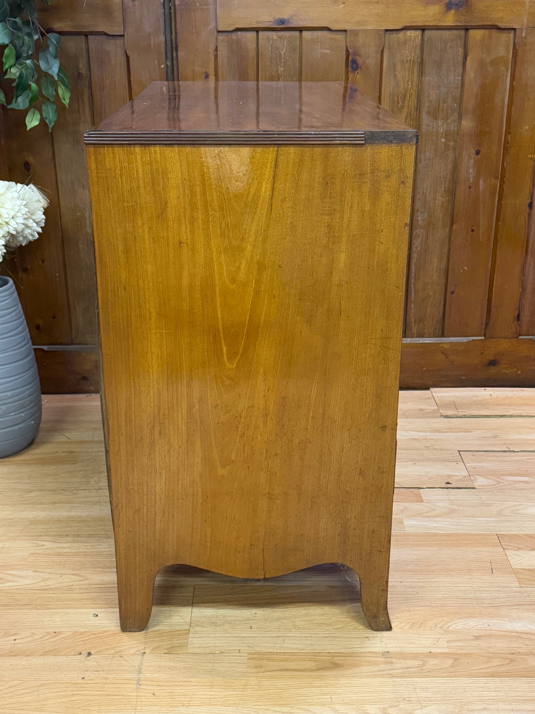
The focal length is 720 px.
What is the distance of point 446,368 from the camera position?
217 cm

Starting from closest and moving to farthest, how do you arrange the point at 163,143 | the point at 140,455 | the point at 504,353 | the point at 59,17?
the point at 163,143 < the point at 140,455 < the point at 59,17 < the point at 504,353

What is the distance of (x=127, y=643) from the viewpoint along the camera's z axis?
124cm

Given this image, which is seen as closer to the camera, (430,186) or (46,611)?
(46,611)

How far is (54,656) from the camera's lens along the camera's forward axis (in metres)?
1.20

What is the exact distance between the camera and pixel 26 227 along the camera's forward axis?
1750 millimetres

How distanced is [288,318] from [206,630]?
59cm

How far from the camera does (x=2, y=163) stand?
195 cm

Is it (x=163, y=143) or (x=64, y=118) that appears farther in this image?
(x=64, y=118)

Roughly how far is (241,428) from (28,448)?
3.01 feet

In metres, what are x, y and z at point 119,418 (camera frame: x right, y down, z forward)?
(-0.23, 0.10, 1.13)

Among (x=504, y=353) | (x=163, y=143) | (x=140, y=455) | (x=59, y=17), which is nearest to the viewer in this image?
(x=163, y=143)

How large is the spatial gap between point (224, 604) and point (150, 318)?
58 cm

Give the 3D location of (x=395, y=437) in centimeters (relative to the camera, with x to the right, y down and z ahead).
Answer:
(20, 13, 115)

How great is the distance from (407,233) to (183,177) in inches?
12.9

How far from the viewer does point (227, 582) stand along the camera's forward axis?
4.59ft

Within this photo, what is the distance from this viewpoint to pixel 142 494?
1.18 m

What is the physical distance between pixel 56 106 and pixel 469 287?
1247 millimetres

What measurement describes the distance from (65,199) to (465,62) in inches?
44.5

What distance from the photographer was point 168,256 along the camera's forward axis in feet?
3.43

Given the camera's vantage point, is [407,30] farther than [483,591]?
Yes

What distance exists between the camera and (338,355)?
1.11 metres

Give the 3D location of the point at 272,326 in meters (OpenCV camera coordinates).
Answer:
(0.01, -0.05, 1.08)
